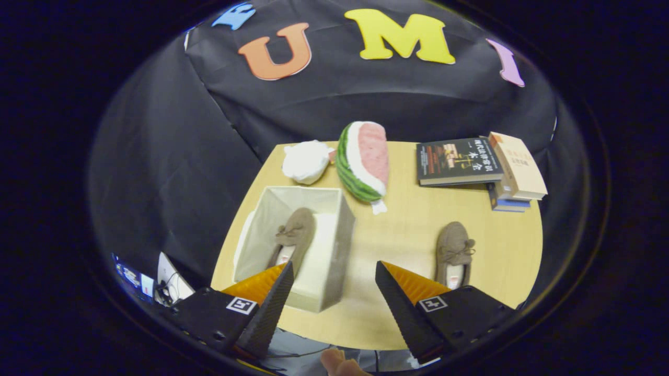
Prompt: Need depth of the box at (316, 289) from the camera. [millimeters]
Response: About 342 millimeters.

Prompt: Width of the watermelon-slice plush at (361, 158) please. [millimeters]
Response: Somewhere near 135 millimeters.

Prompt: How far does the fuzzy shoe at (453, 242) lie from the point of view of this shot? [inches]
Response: Maybe 11.1 inches.

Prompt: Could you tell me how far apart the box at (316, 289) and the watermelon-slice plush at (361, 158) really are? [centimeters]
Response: Approximately 39.0 centimeters.

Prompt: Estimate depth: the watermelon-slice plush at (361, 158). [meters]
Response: Looks like 0.410 meters.

